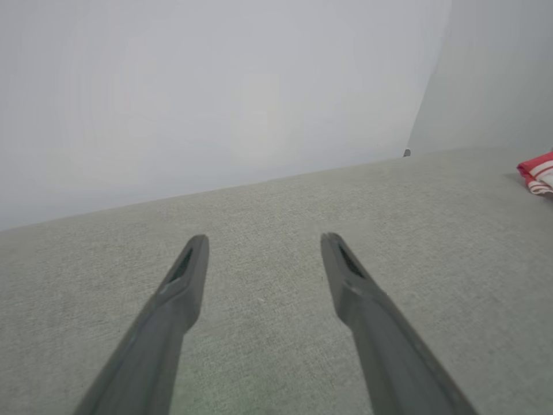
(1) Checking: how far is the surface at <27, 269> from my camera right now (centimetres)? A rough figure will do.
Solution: 22cm
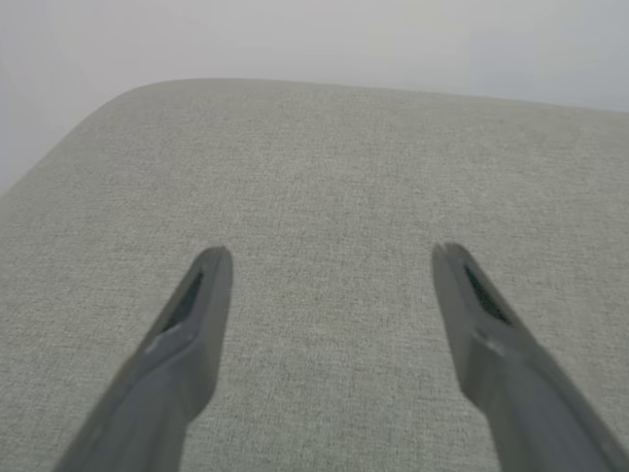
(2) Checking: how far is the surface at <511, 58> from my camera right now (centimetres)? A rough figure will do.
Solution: 52cm
